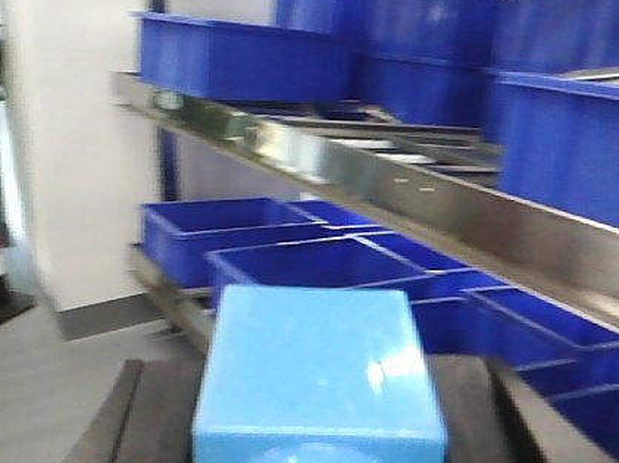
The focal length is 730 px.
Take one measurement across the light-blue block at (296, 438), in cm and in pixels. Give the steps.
True size ≈ 3.0 cm
Edges: (193, 438), (446, 438)
Size in the image = 446 − 193 = 253 px
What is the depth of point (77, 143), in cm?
240.3
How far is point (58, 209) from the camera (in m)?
2.449
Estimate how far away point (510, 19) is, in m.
1.259
